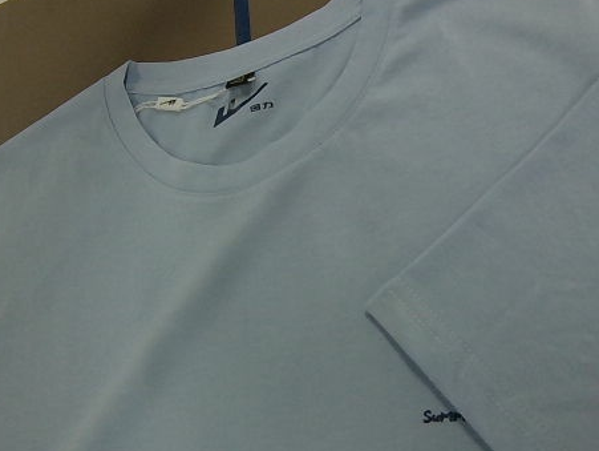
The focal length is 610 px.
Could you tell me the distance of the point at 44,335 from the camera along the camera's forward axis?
1.161 ft

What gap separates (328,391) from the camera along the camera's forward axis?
0.280 metres

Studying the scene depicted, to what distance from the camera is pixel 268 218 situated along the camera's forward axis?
0.323 meters

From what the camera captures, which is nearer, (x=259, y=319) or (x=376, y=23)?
(x=259, y=319)

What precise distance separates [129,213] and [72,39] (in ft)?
0.527

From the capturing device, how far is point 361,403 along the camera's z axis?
0.273m

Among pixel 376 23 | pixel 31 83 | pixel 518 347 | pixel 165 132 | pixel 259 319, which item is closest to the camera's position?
pixel 518 347

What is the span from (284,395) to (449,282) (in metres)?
0.092

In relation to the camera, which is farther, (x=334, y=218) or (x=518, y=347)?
(x=334, y=218)

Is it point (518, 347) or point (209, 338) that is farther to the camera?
point (209, 338)

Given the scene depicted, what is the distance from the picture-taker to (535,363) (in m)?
0.251

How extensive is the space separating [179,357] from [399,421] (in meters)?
0.116

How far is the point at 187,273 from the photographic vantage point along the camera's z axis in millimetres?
330

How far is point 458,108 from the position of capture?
30.3 centimetres

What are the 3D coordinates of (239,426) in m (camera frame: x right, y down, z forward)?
(-0.028, 0.094, 0.291)

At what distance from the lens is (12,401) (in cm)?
34.6

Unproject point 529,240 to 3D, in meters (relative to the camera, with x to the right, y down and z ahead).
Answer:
(0.101, 0.006, 0.269)

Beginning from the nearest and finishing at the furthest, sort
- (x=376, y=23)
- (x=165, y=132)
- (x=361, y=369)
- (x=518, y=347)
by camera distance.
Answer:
(x=518, y=347) < (x=361, y=369) < (x=376, y=23) < (x=165, y=132)

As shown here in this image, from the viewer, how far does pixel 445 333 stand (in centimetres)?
26.8

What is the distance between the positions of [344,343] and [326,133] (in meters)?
0.112

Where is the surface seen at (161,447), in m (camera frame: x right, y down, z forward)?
(-0.067, 0.108, 0.302)

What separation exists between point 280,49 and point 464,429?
22.9cm

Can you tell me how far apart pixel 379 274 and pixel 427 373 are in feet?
0.165
